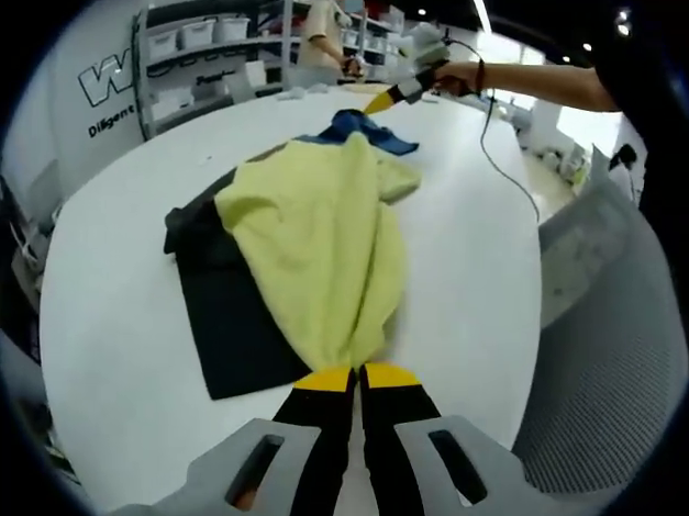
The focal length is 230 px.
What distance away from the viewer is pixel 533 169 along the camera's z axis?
9.569ft

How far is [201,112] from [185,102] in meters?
0.376

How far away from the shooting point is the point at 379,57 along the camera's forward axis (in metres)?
3.109

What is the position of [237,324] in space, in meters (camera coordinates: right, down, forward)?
(-0.085, 0.053, 0.166)

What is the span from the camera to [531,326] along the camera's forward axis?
172 millimetres

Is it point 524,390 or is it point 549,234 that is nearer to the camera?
point 524,390

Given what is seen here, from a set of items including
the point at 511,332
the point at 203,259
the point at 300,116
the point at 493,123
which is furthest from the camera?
the point at 493,123

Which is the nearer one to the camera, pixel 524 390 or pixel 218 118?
pixel 524 390

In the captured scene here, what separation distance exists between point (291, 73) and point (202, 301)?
1.428 m

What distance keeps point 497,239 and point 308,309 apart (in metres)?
0.250

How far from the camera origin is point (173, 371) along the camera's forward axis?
5.18 inches

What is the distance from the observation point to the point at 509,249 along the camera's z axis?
9.66 inches

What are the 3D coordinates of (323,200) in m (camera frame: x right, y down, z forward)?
(-0.025, -0.068, 0.270)

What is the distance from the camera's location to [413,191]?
1.033 ft

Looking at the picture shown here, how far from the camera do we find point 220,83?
1653 mm

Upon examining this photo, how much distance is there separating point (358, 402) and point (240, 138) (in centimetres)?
55.5

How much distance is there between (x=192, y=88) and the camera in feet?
5.249

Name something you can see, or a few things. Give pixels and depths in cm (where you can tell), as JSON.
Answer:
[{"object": "cable", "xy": [497, 168]}, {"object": "garment", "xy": [324, 247], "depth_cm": 21.4}]
